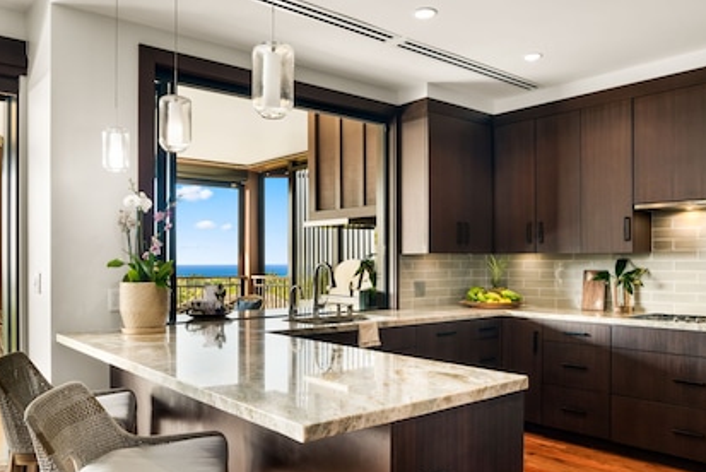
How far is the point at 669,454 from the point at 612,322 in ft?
2.74

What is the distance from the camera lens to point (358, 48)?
3.69 m

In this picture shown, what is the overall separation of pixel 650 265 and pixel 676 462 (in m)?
1.38

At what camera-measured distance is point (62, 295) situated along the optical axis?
9.40ft

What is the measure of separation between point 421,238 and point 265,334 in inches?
73.6

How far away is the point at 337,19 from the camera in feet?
10.7

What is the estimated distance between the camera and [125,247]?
3089 mm

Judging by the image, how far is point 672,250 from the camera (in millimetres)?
4157

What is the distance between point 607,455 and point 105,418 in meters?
3.21

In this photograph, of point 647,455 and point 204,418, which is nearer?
point 204,418

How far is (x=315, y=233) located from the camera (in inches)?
233

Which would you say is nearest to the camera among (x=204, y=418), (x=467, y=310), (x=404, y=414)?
(x=404, y=414)

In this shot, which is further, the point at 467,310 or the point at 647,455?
the point at 467,310

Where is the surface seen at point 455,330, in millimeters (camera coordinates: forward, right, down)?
(4078, 709, 662)

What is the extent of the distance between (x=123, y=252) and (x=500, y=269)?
3.23m

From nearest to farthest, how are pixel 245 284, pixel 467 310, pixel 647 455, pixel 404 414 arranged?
pixel 404 414
pixel 647 455
pixel 467 310
pixel 245 284

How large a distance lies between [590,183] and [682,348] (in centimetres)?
134

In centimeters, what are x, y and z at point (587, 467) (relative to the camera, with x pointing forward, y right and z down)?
(350, 141, 139)

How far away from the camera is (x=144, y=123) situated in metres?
3.20

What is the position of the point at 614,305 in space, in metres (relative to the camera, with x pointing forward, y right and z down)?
(4.37, 1.93, 0.52)

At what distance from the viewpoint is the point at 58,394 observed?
1600 mm

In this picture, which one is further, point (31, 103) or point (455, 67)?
point (455, 67)

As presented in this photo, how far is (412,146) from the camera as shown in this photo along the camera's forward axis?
14.8ft
